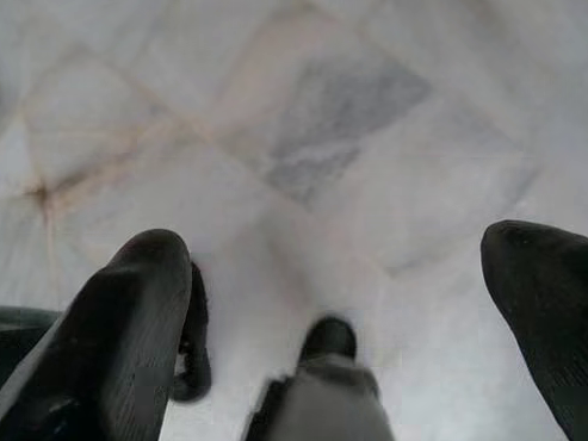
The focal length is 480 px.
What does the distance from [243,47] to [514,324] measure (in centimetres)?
66.9

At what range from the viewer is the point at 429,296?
0.628m

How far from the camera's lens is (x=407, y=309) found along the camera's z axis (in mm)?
631

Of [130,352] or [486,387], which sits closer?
[130,352]

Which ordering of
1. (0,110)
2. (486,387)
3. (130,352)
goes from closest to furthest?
(130,352) → (486,387) → (0,110)

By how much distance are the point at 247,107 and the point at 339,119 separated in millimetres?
132

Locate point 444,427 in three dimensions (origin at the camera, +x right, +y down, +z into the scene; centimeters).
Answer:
(19.1, 26.3, 61.9)

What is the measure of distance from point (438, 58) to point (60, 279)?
24.26 inches

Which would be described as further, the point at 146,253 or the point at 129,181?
the point at 129,181

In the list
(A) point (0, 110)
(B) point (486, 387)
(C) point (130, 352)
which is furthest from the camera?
(A) point (0, 110)

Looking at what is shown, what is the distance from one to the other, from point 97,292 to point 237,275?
0.591 m

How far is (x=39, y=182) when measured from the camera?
0.706 metres

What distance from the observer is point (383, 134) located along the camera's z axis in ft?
2.154

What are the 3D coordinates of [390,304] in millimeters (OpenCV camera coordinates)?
(125, 110, 633)

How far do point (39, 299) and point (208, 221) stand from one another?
26.9 centimetres

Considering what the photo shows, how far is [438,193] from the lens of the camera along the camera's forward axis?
641 mm

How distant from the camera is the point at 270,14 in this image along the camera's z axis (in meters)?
0.694

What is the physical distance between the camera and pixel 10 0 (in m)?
0.785

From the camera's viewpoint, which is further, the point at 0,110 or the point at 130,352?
the point at 0,110

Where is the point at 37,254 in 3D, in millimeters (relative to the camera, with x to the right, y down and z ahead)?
(-373, 49, 692)

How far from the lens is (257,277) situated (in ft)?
2.148

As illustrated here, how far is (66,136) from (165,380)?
72.1 cm

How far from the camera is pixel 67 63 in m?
0.730
